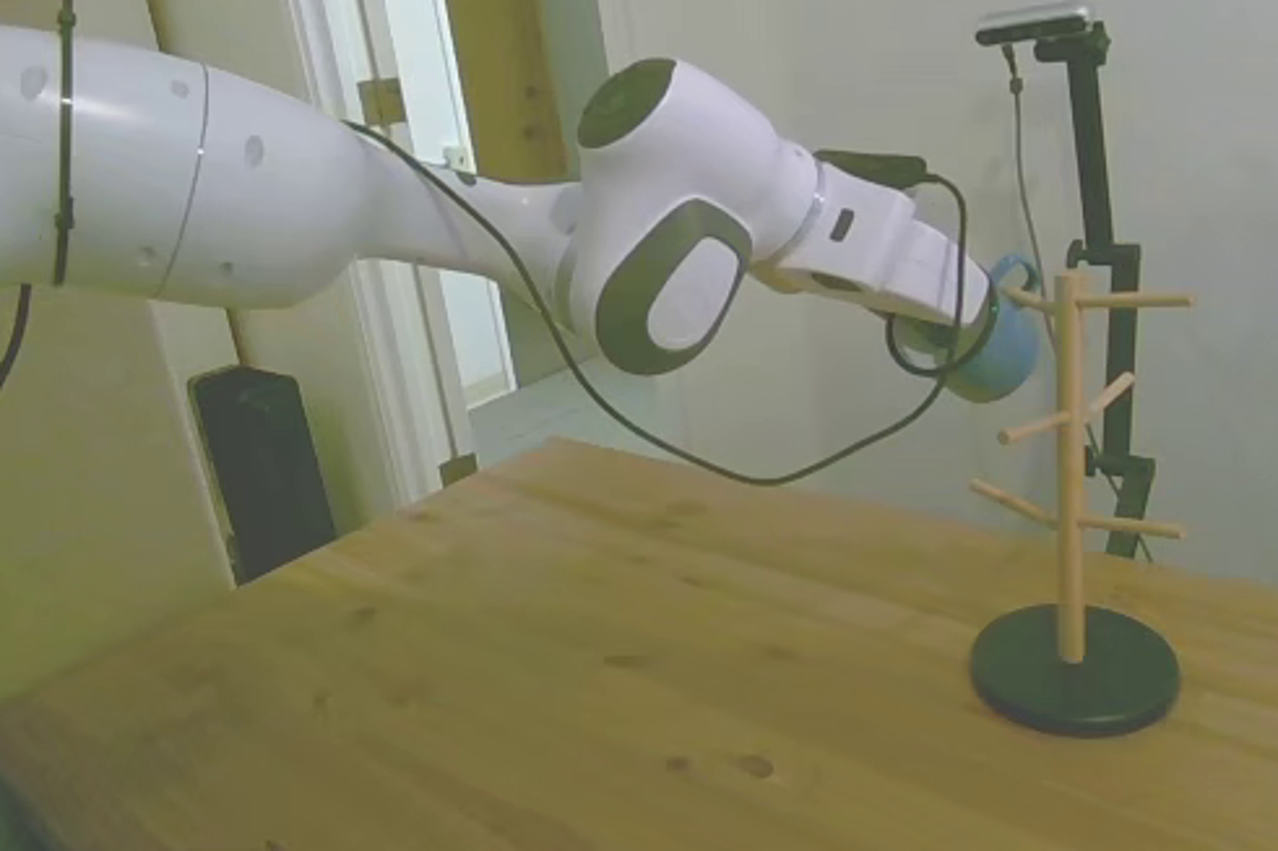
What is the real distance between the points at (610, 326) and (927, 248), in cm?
20.2
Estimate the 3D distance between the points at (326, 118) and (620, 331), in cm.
19.0
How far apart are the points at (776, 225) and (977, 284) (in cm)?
13.7
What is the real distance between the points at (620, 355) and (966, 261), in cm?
22.7
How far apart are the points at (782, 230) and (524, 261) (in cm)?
16.5
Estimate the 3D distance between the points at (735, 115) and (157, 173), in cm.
30.0
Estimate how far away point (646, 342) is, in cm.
57.7
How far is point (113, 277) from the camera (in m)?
0.428
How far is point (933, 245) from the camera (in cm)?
62.4
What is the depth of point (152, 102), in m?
0.413
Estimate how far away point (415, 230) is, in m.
0.600
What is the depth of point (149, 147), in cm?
40.9
